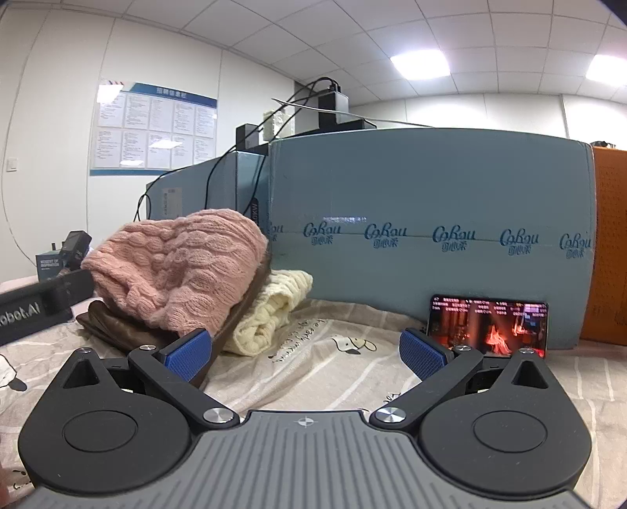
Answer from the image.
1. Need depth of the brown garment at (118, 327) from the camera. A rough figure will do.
28 cm
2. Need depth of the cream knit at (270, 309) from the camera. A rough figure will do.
31 cm
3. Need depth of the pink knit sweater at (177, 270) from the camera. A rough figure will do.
29 cm
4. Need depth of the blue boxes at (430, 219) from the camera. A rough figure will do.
32 cm
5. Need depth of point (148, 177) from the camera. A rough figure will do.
210 cm
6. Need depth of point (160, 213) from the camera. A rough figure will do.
71 cm
